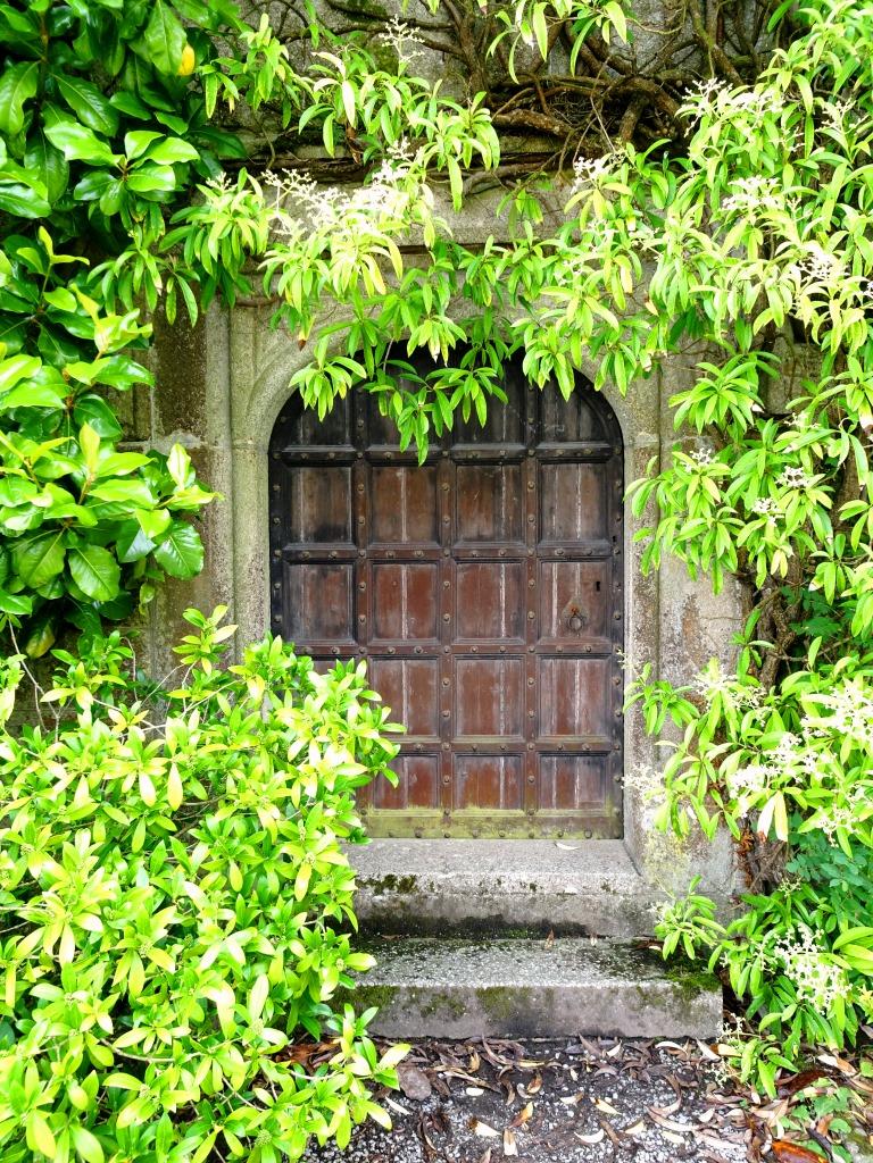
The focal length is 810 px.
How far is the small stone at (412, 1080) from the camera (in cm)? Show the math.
Endpoints: (412, 1064), (412, 1100)
Actual span ≈ 10.1 cm
Span in pixels = 1100 - 1064 = 36 px
Depth = focal length × actual span / span in pixels = 810 × 10.1 / 36 = 227.2 cm
